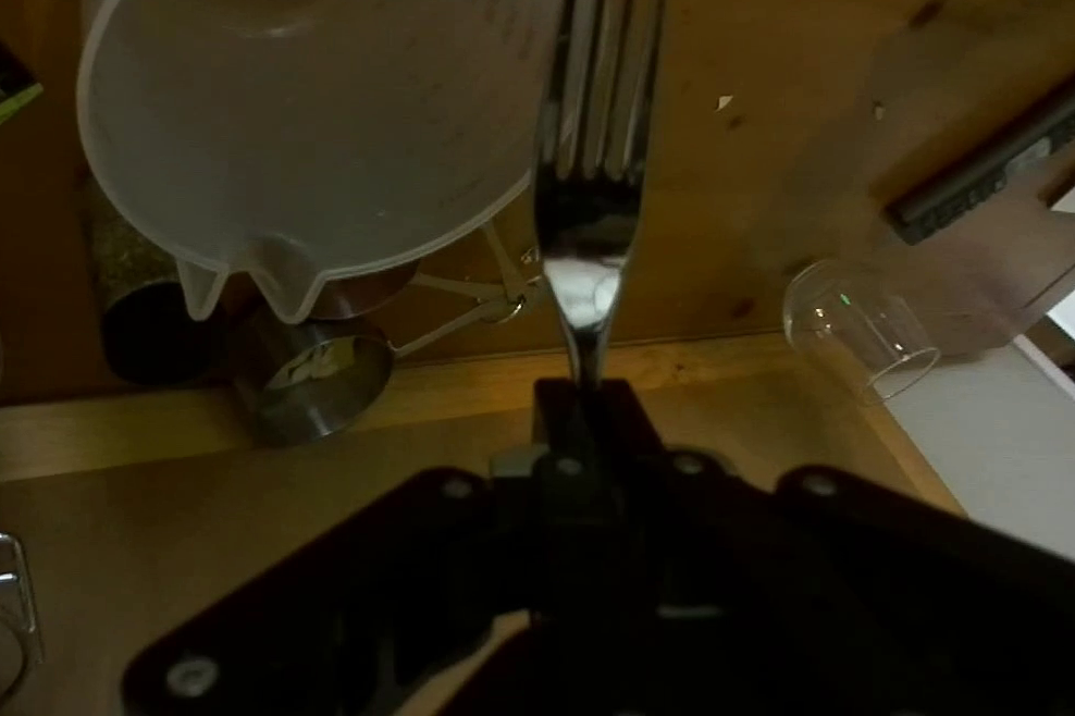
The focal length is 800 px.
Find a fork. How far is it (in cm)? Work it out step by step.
Location: (584, 197)
Opposite edges: (535, 167), (642, 180)
Span in the image = √((642 − 535)² + (180 − 167)²) = 108 px
Real span ≈ 2.0 cm
Depth = focal length × real span / span in the image = 800 × 2.0 / 108 = 14.8 cm
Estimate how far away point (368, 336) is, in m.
0.445
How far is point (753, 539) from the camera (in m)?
0.100
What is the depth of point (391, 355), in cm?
46.7
